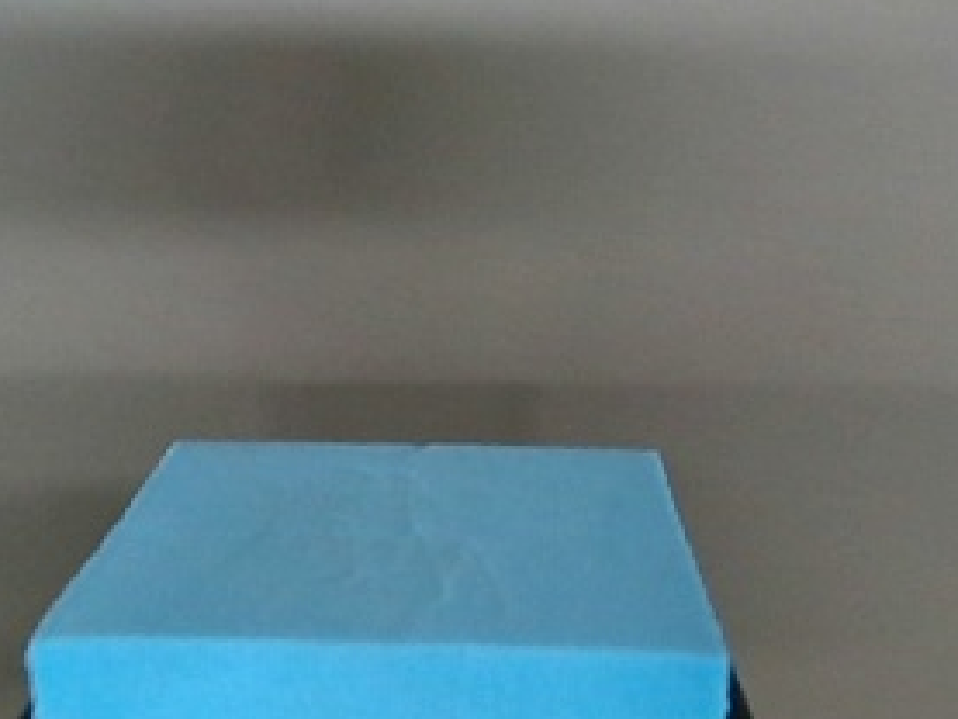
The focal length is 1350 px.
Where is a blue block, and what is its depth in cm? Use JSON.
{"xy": [382, 703], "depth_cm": 11.1}
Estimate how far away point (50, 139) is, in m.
0.187
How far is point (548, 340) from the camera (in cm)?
20.5
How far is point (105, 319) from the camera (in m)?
0.194
